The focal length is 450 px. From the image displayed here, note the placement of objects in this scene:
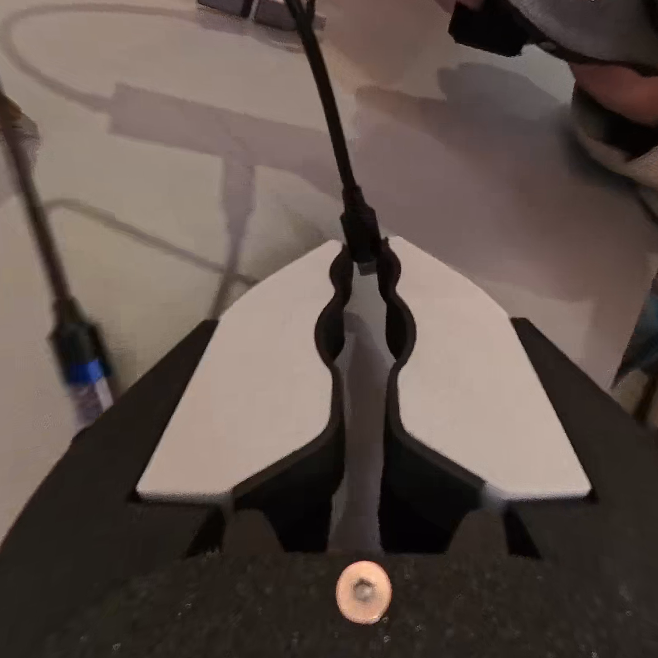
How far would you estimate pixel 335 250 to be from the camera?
4.60 inches

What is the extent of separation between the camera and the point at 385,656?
0.05 meters

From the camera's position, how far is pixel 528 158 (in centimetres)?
22.5

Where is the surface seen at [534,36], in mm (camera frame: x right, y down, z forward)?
(63, -90, 123)

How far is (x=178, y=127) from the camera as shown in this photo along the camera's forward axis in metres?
0.17

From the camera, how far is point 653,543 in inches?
2.24

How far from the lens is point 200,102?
18.0 centimetres

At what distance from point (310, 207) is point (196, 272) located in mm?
52

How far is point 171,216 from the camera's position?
0.542 ft

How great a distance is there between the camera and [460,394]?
0.255ft

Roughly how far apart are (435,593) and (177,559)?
31 millimetres

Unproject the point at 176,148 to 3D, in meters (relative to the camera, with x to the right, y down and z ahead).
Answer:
(-0.058, -0.071, 0.172)

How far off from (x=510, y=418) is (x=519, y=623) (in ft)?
0.10

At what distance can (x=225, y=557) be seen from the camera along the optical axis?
0.06 meters

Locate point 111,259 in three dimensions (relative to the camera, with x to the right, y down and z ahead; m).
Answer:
(-0.072, -0.025, 0.156)
